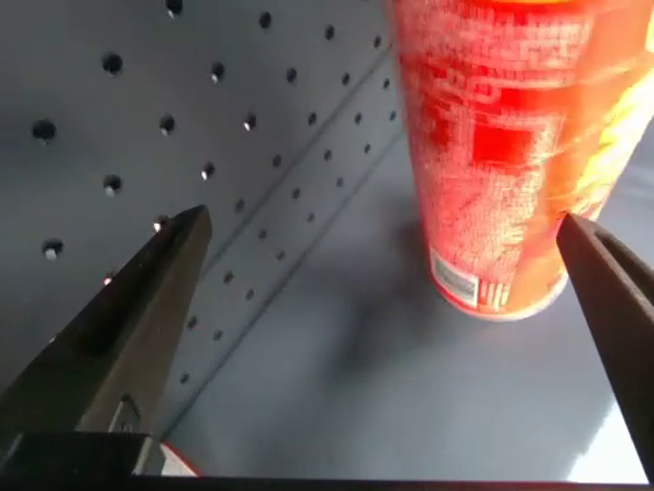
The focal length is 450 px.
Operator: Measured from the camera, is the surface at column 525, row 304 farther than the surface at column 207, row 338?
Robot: No.
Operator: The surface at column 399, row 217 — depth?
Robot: 9.6 inches.
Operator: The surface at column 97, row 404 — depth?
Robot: 2.8 inches.
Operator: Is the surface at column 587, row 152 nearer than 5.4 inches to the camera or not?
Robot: Yes.
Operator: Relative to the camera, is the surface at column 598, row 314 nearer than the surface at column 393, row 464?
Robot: Yes.
